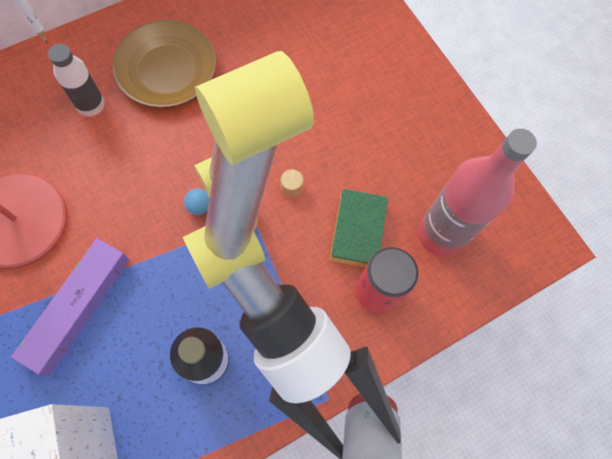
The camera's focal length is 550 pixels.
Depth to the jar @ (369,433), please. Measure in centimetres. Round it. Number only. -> 58
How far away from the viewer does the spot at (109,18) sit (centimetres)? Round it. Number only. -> 96
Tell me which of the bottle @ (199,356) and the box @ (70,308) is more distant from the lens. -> box
